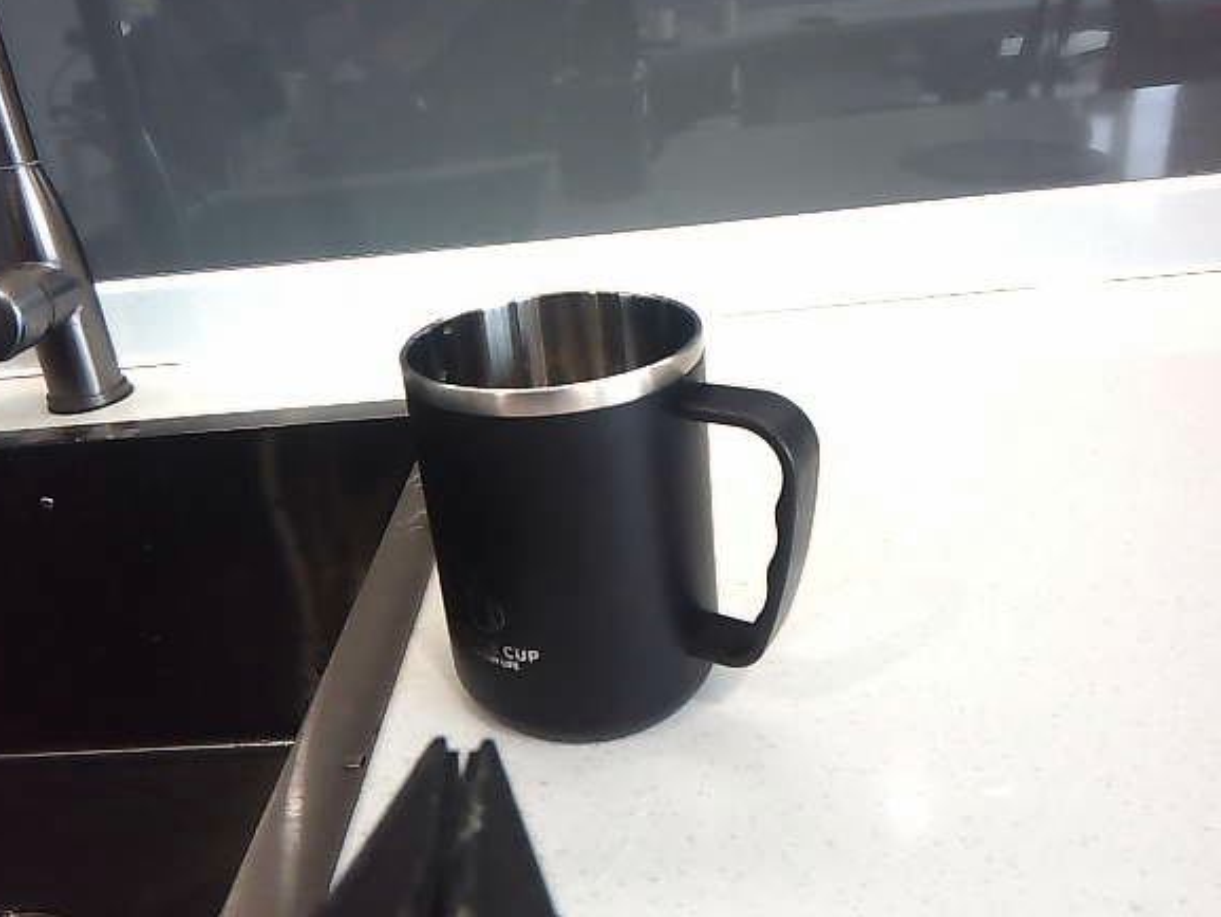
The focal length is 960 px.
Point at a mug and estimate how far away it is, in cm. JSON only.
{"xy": [579, 529], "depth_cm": 24.2}
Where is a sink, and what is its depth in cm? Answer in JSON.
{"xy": [104, 601], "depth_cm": 53.5}
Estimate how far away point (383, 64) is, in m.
0.582
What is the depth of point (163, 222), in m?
0.630
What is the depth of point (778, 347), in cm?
55.2
